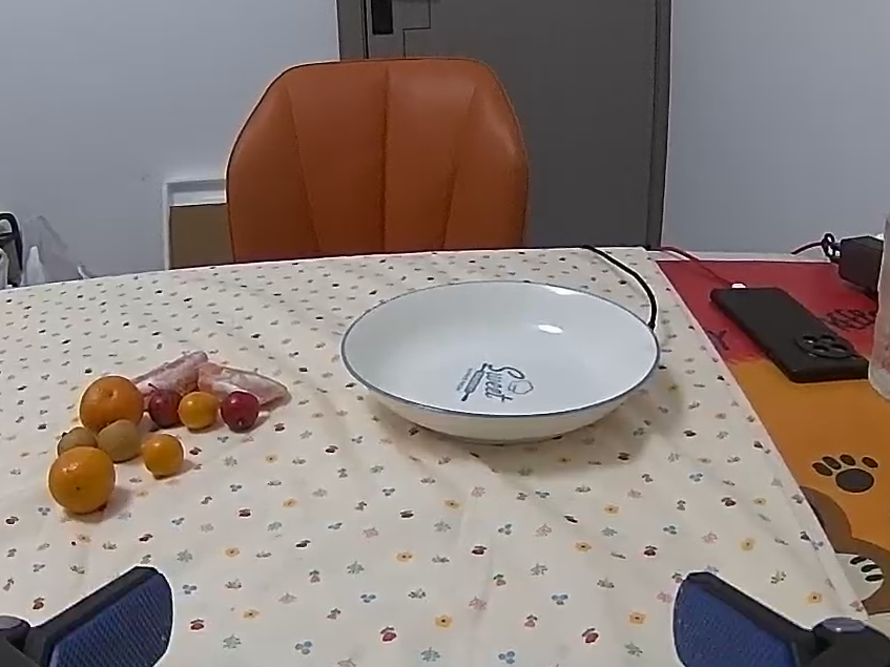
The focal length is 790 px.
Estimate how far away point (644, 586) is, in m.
0.348
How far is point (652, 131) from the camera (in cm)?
206.5
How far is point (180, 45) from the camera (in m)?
1.916
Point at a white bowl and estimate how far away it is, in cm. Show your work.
Position in the image: (499, 361)
Edge pixels: (344, 361), (656, 361)
Span in pixels = 656 − 344 = 312 px
Actual span ≈ 20.1 cm
Distance = focal length × actual span ÷ span in pixels = 790 × 20.1 ÷ 312 = 50.9 cm
